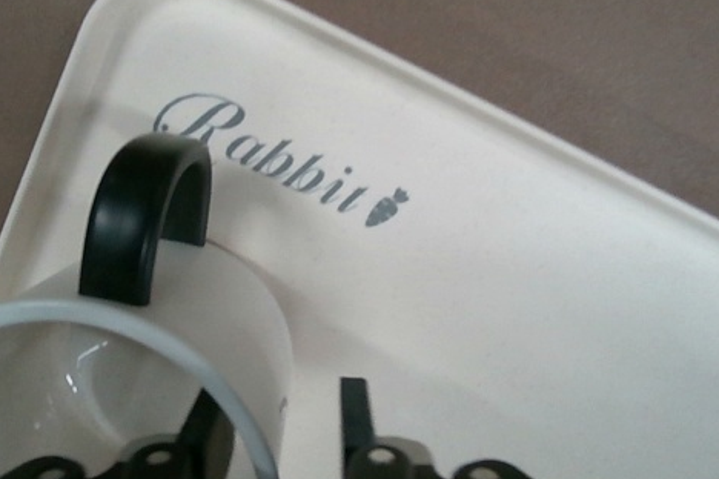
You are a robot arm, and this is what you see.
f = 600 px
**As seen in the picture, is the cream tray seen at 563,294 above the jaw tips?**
Yes

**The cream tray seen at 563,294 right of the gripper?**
Yes

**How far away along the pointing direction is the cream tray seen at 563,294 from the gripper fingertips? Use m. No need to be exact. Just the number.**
0.04

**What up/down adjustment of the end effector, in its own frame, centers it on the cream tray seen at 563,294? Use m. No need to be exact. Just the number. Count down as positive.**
-0.03

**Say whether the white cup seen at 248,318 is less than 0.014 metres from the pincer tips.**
No

